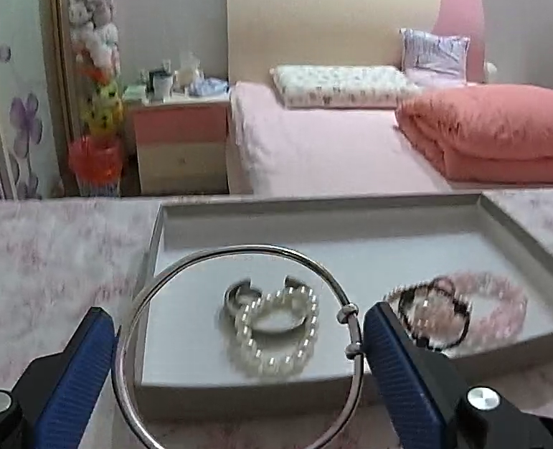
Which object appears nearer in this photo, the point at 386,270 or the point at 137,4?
the point at 386,270

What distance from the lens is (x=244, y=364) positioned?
273mm

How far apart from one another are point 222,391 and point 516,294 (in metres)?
0.246

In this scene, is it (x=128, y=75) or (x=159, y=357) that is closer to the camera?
(x=159, y=357)

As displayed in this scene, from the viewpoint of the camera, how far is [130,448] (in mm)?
211

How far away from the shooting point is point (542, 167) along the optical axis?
126.4cm

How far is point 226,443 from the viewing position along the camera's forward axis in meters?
0.221

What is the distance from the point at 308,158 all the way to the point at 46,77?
1.381 meters

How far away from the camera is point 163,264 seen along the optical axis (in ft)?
1.181

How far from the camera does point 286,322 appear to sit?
30.9cm

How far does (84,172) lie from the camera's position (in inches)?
75.25

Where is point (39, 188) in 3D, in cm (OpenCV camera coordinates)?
(-107.1, -15.2, 179.4)

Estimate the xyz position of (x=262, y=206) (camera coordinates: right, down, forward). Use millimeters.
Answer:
(-12, -16, 403)

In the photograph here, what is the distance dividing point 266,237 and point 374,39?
209.7cm

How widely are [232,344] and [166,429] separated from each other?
3.08 inches

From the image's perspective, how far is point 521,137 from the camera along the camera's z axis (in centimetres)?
120.5

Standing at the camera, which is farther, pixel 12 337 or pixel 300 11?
pixel 300 11
